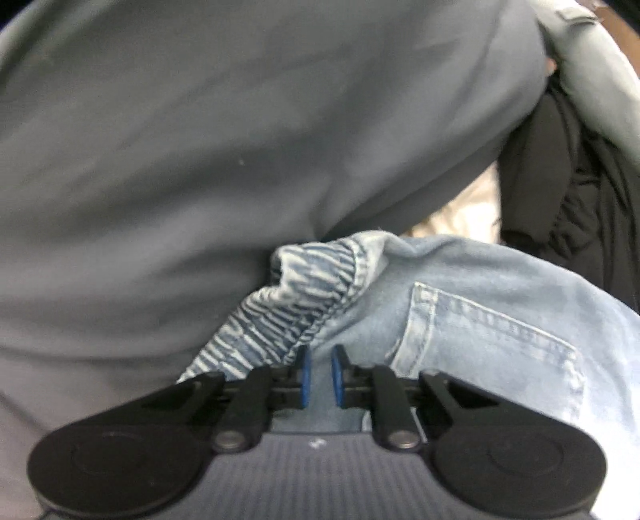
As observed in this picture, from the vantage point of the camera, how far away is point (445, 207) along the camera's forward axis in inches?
8.71

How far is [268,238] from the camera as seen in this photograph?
134 mm

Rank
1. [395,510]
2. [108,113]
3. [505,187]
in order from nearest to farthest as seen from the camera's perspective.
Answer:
[395,510] → [108,113] → [505,187]

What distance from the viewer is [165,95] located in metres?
0.074

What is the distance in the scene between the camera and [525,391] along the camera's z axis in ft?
0.475

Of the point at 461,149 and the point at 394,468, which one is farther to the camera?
the point at 461,149

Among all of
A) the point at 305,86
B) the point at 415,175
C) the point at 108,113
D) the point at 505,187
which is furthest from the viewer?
the point at 505,187

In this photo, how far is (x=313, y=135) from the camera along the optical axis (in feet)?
0.382

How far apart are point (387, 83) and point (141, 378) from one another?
19.8cm

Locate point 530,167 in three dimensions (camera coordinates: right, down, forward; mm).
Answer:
(172, -91, 185)

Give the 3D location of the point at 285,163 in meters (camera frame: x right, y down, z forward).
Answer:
(-0.017, -0.048, 0.117)

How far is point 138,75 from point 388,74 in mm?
109

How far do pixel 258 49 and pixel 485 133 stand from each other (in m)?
0.159

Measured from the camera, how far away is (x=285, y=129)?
108mm

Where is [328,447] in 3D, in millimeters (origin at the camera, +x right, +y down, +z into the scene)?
(1, 37, 55)

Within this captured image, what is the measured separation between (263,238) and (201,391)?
3.01 inches

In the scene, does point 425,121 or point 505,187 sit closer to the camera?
point 425,121

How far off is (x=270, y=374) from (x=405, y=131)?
139 mm

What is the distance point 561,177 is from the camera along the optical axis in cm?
17.4

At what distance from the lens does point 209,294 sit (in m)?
0.131

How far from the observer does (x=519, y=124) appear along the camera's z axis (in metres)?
0.174

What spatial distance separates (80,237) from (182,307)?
0.193 ft

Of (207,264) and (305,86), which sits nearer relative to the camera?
(305,86)
